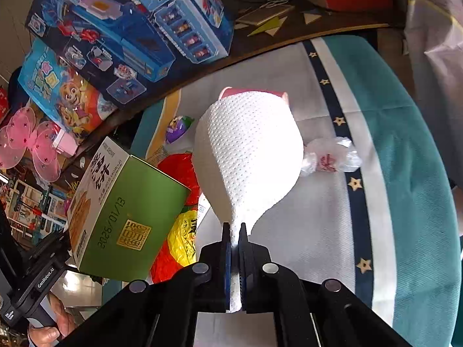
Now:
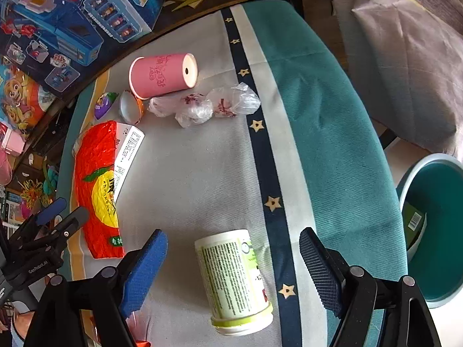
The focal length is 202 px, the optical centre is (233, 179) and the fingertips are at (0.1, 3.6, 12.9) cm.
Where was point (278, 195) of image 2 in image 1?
[370, 258]
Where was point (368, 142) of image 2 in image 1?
[448, 209]
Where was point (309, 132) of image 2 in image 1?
[402, 197]
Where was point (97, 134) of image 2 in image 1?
[178, 165]
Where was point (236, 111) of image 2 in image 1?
[339, 169]
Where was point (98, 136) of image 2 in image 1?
[179, 168]
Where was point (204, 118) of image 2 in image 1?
[307, 172]
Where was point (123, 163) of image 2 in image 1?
[205, 202]
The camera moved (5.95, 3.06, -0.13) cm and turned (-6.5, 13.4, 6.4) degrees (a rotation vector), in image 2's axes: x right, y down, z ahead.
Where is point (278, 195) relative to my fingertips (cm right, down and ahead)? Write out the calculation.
Match in image 1: (370, 258)
Lens distortion: too large to triangulate
Depth ≈ 19.3 cm
Right of the camera = (x - centre x) · depth / focal length = (278 - 233) · 19.3 / 202 = 4.3 cm
Down from the camera = (y - centre y) · depth / focal length = (195 - 179) · 19.3 / 202 = 1.5 cm
Offset = (right, down, depth) - fingertips = (4.3, 1.5, 19.3) - (0.1, 3.6, 12.9) = (4.2, -2.1, 6.4) cm
Between the fingers? no
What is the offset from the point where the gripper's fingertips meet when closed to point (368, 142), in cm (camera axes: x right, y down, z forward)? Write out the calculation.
Match in image 1: (448, 209)
Lens distortion: too large to triangulate
Depth ≈ 17.8 cm
Right of the camera ≈ 14.5 cm
Down from the camera ≈ -3.9 cm
Offset = (right, down, depth) - fingertips = (14.5, -3.9, 17.8) - (0.1, 3.6, 12.9) = (14.4, -7.5, 4.9) cm
Between the fingers? no
